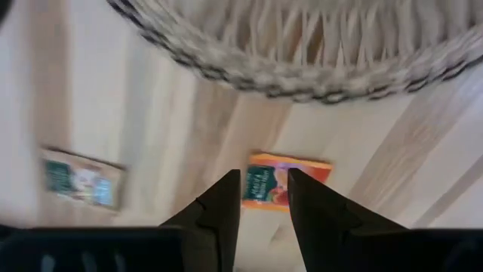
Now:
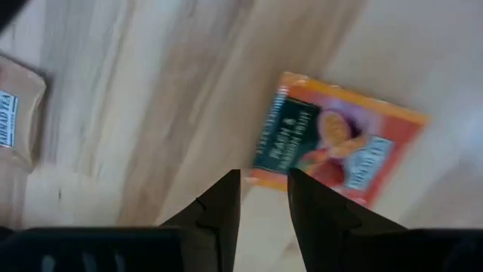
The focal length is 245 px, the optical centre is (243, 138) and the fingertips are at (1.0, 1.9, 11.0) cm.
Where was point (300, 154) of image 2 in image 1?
[268, 190]
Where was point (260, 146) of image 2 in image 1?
[246, 189]
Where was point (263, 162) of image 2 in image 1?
[248, 196]
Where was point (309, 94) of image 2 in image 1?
[266, 162]
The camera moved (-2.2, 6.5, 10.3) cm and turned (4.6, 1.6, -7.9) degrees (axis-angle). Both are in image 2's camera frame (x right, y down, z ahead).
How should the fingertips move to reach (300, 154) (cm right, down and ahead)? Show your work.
Same point in image 1: (268, 190)
Lens distortion: small
Without the rotation = (268, 190) rotated by (-4.6, -1.6, 7.9) degrees = (253, 213)
Disparity in y = 213 - 154 = 59 px
Pixels from centre = 213 - 138 = 75 px
Depth = (focal length * move down - pixels from centre * move ahead) / disparity = (245 * 6.5 - 75 * 10.3) / 59 = (1592.5 - 772.5) / 59 = 820 / 59 = 13.9 cm
Right of the camera = (x - centre x) * depth / focal length = (300 - 243) * 13.9 / 245 = 3.2 cm
Down from the camera = (y - centre y) * depth / focal length = (154 - 138) * 13.9 / 245 = 0.9 cm
From the fingertips = (right, down, depth) - fingertips = (3.2, 0.9, 13.9) - (1.0, 1.9, 11.0) = (2.2, -1.0, 2.9) cm
Would closing now pinch that exact spot? no
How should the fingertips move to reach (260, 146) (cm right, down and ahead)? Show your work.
Same point in image 1: (246, 189)
Lens distortion: small
Without the rotation = (246, 189) rotated by (-4.6, -1.6, 7.9) degrees = (231, 209)
Disparity in y = 209 - 146 = 63 px
Pixels from centre = 209 - 138 = 71 px
Depth = (focal length * move down - pixels from centre * move ahead) / disparity = (245 * 6.5 - 71 * 10.3) / 63 = (1592.5 - 731.3) / 63 = 861.2 / 63 = 13.7 cm
Right of the camera = (x - centre x) * depth / focal length = (260 - 243) * 13.7 / 245 = 1.0 cm
Down from the camera = (y - centre y) * depth / focal length = (146 - 138) * 13.7 / 245 = 0.4 cm
From the fingertips = (right, down, depth) - fingertips = (1.0, 0.4, 13.7) - (1.0, 1.9, 11.0) = (0.0, -1.5, 2.7) cm
Would closing now pinch that exact spot? no
